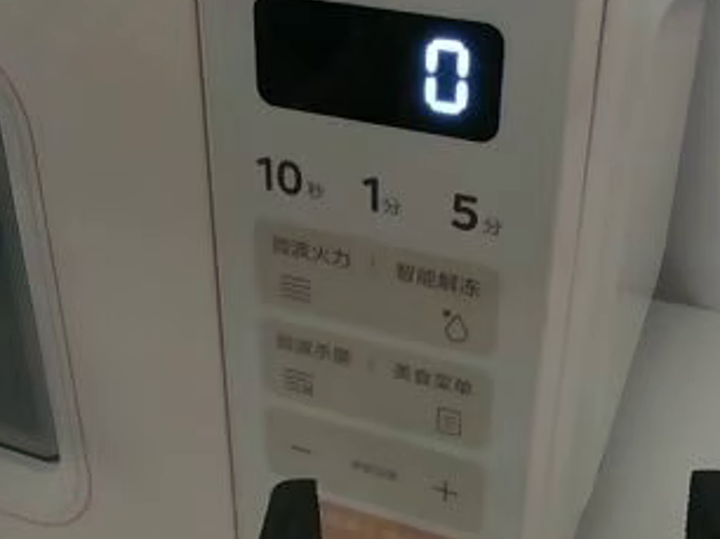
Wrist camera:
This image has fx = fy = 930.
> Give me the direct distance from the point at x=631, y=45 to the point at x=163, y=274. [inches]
5.0 inches
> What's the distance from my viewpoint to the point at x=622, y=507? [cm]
38.1 centimeters
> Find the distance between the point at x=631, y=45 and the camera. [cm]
21.2 centimeters
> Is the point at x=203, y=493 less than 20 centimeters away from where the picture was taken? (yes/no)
no
